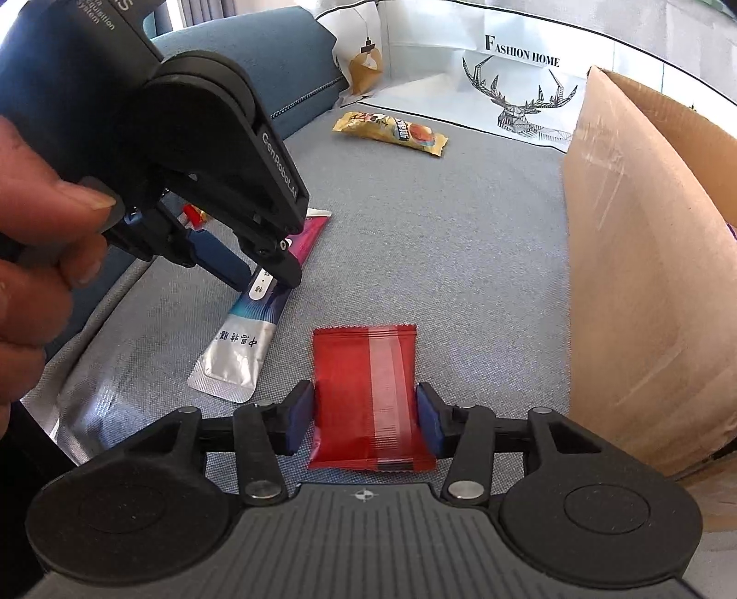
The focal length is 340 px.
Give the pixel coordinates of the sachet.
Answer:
(258,322)

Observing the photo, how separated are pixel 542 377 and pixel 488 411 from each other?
105 mm

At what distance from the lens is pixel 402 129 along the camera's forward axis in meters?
0.32

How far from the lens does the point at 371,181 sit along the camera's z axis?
0.975 ft

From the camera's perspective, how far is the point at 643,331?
101 millimetres

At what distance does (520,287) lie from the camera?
8.48 inches

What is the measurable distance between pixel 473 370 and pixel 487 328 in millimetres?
31

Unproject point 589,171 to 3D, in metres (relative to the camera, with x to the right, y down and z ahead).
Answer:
(0.172, -0.106, 0.207)

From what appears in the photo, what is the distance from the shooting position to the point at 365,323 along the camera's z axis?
0.20 meters

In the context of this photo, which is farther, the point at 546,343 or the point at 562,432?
the point at 546,343

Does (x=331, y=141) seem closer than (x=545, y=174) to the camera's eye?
No

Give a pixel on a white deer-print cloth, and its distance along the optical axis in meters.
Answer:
[515, 78], 0.422 meters

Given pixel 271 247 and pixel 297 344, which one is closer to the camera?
pixel 271 247

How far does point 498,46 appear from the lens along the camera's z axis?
39.5 centimetres

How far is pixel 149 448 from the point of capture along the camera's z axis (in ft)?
0.22

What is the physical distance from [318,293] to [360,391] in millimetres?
102

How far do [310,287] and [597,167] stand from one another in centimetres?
22.1

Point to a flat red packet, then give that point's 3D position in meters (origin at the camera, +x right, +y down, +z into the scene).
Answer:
(371, 396), at (0.002, 0.033, 0.129)

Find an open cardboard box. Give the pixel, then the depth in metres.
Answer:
(635,257), 0.117 metres

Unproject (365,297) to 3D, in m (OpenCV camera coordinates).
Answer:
(0.000, -0.008, 0.215)

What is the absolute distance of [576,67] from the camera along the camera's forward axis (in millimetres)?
368
